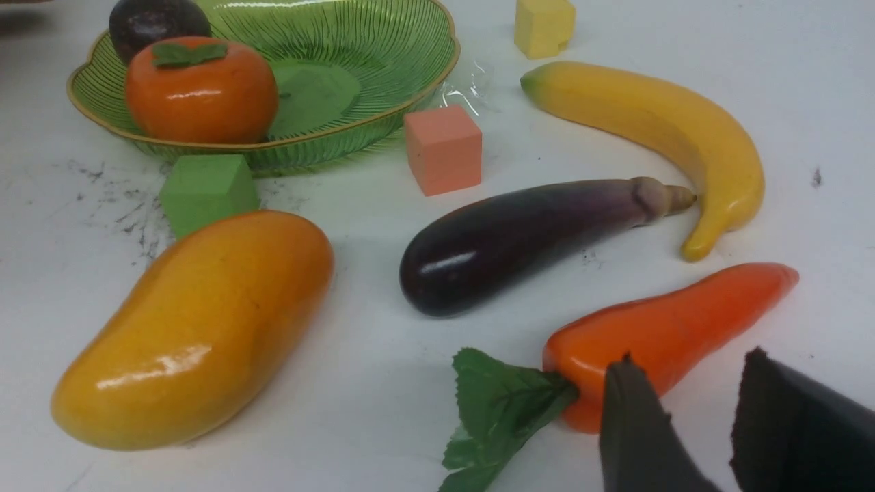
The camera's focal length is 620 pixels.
1. With x increasing toward the image's left edge, which of the pink cube at x=445, y=135 or the banana has the larger x? Format: JSON
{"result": "the pink cube"}
2. If you had to point to where the banana is, would you point left or right of centre? Format: JSON
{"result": "right"}
